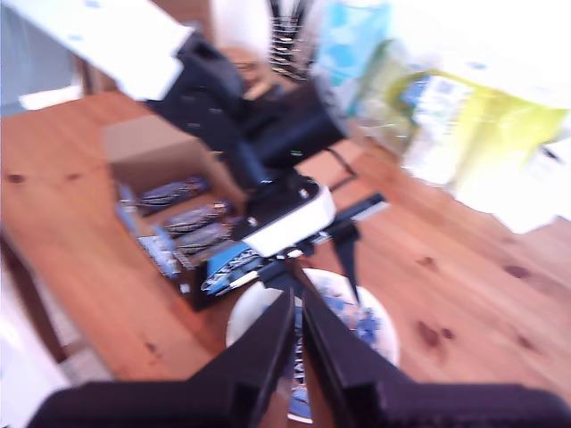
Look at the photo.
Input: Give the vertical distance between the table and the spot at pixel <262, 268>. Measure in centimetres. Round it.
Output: 14 cm
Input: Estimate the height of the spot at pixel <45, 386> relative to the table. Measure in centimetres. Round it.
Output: 2 cm
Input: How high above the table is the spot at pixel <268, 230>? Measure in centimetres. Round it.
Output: 23 cm
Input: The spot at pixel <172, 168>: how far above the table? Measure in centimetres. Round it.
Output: 4 cm
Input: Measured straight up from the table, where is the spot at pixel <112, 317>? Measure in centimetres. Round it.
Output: 0 cm
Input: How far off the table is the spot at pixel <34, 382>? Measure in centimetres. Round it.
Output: 2 cm
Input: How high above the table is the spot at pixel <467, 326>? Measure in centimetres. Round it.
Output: 0 cm
